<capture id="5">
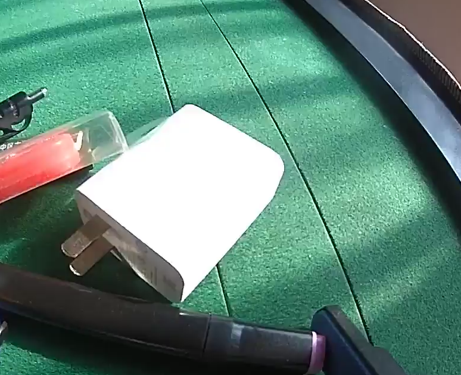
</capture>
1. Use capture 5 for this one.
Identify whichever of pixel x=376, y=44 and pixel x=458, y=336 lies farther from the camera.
pixel x=376, y=44
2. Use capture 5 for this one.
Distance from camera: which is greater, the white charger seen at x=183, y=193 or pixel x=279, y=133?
pixel x=279, y=133
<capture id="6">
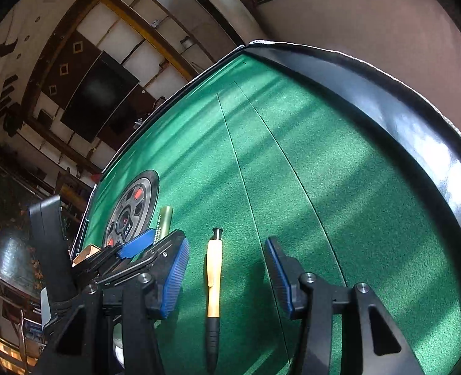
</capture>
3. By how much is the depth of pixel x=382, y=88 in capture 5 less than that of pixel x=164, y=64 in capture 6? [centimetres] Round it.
162 cm
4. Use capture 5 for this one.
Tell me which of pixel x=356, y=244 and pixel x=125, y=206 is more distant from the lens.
pixel x=356, y=244
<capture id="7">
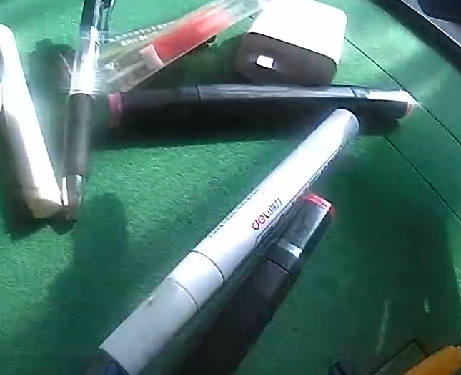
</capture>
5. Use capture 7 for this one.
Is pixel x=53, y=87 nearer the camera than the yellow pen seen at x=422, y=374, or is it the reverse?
the yellow pen seen at x=422, y=374
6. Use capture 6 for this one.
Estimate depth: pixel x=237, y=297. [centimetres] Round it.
about 13 cm
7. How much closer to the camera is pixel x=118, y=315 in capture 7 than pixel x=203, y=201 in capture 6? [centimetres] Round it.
8 cm
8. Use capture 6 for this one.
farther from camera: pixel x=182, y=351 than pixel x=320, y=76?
no
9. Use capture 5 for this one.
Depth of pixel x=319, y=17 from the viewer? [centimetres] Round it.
about 27 cm
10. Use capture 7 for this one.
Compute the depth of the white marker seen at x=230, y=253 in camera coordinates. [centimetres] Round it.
about 13 cm
